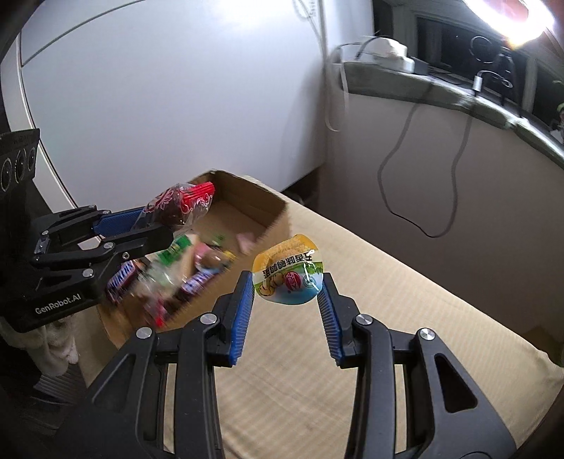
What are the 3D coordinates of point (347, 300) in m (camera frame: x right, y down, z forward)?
(0.030, 0.036, 0.093)

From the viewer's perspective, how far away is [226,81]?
1.067ft

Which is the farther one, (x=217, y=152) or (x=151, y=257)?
(x=217, y=152)

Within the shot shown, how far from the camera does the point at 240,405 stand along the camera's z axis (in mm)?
154

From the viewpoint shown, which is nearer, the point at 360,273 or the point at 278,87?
the point at 360,273

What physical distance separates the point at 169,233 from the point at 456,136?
1.678 ft

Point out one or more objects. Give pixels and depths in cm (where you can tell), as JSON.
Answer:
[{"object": "striped bed", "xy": [387, 317], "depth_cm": 20.5}, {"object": "printed lid", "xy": [287, 275], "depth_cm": 10.8}, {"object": "box", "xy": [275, 215]}]

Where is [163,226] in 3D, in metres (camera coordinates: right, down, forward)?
(-0.087, 0.003, 0.140)

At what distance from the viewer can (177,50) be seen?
230 millimetres

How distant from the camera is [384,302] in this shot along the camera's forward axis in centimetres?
21.8

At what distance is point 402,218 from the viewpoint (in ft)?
1.73

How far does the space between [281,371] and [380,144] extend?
0.51m

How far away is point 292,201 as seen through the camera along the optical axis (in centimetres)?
35.0

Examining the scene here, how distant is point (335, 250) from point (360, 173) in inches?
14.63

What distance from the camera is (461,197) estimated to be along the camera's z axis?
1.239 feet

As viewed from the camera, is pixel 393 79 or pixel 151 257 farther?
pixel 393 79

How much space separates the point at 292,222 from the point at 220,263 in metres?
0.12

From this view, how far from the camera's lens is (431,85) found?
29.8 cm
